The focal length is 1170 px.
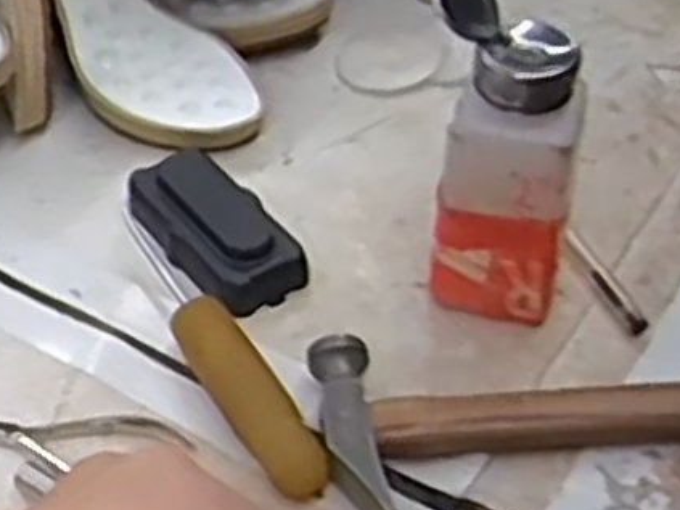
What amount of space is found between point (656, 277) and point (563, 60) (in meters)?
0.147

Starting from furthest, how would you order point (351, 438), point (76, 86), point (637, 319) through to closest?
point (76, 86) → point (637, 319) → point (351, 438)

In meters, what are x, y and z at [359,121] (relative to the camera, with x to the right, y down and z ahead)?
(0.010, -0.076, 0.672)

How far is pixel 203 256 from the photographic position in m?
0.570

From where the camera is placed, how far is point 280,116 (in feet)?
2.203

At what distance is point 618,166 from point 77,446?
1.065 feet

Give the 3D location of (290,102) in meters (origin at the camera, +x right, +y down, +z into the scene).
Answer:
(-0.030, -0.089, 0.684)

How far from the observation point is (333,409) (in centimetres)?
49.4

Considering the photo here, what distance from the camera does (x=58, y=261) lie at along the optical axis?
0.588m

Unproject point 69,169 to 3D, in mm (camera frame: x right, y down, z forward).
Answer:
(-150, -48, 641)

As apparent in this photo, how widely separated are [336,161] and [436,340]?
136mm

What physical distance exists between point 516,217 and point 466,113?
0.172 feet

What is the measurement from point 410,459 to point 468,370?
61mm

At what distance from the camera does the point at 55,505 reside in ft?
0.584

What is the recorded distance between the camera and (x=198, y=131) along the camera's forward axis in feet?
2.097

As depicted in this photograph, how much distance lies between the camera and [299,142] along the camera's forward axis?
65.9cm

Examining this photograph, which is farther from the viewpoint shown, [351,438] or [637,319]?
[637,319]

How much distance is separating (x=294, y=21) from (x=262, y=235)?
18.0 centimetres

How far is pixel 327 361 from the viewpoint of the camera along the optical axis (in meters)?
0.518

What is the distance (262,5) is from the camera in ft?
2.330

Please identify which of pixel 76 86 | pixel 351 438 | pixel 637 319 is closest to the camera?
pixel 351 438
